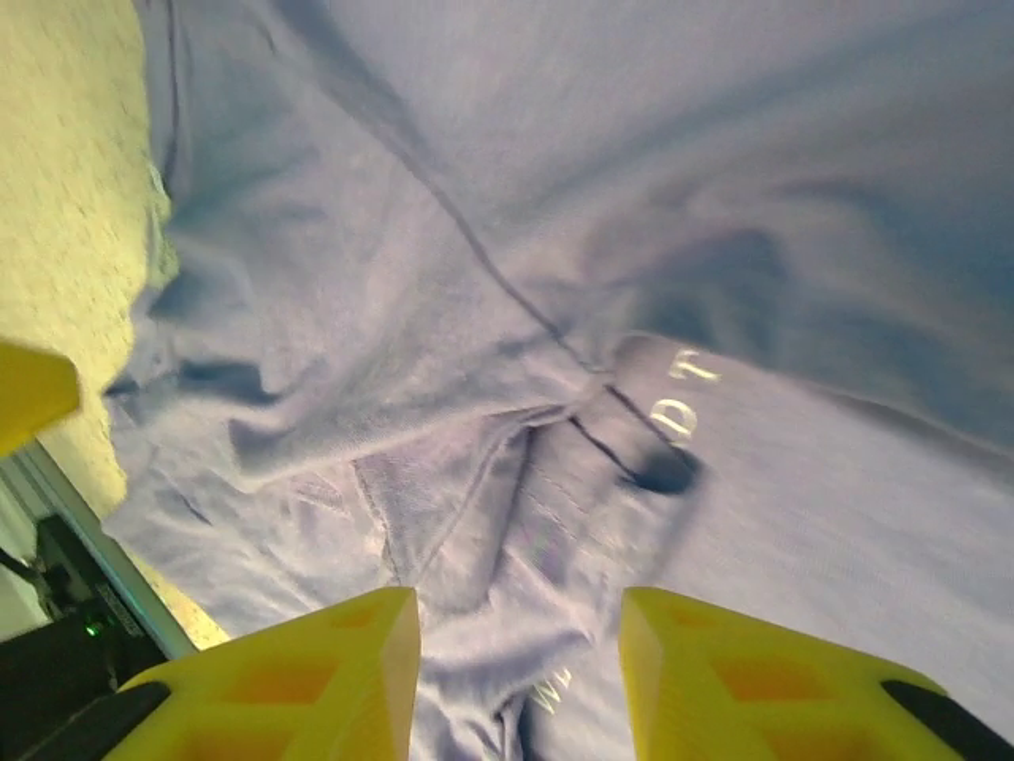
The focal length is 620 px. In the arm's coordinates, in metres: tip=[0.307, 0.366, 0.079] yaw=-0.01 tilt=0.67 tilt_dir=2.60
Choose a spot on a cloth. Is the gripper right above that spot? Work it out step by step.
Cloth: pixel (455, 229)
Spot straight below the gripper: (677, 497)
Gap right in the picture ≈ -0.066 m
Gap up in the picture ≈ 0.067 m
Picture right, in the arm's axes = (cos(yaw), sin(yaw)) = (cos(-0.01), sin(-0.01)) = (1.000, -0.010)
Picture up, in the arm's axes = (-sin(yaw), cos(yaw)) = (0.010, 1.000)
Move = gap right × picture right + gap up × picture up = -0.066 × (1.000, -0.010) + 0.067 × (0.010, 1.000) = (-0.065, 0.068) m
New position = tip + move = (0.307, 0.366) + (-0.065, 0.068) = (0.242, 0.434) m
Distance to move = √((-0.065)² + 0.068²) = 0.094 m
Lined up (within 0.02 m)? 0.094 ≥ 0.02, so no
